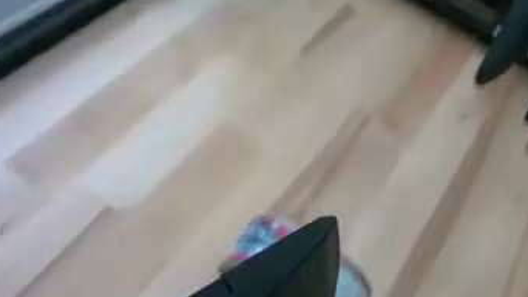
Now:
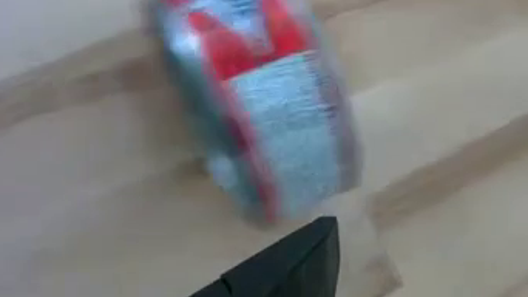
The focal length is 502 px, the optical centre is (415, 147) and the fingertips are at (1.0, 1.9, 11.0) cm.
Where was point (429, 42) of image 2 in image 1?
[365, 189]
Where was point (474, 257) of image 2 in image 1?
[469, 289]
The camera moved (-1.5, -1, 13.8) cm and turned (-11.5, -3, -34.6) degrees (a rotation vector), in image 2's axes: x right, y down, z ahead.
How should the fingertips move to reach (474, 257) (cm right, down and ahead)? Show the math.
Match in image 1: (469, 289)
Lens distortion: small
With the camera's turn undone = (469, 289) rotated by (11.5, 3, 34.6) degrees = (433, 203)
Parallax in y = 203 - 257 = -54 px
Pixels from centre = 203 - 147 = 56 px
Depth = (focal length * move down - pixels from centre * move ahead) / parallax = (502 * (-1) - 56 * 13.8) / (-54) = (-502 - 772.8) / (-54) = -1274.8 / (-54) = 23.6 cm
Right of the camera = (x - centre x) * depth / focal length = (474 - 415) * 23.6 / 502 = 2.8 cm
Down from the camera = (y - centre y) * depth / focal length = (257 - 147) * 23.6 / 502 = 5.2 cm
From the fingertips = (right, down, depth) - fingertips = (2.8, 5.2, 23.6) - (1.0, 1.9, 11.0) = (1.8, 3.3, 12.6) cm
Between the fingers? no
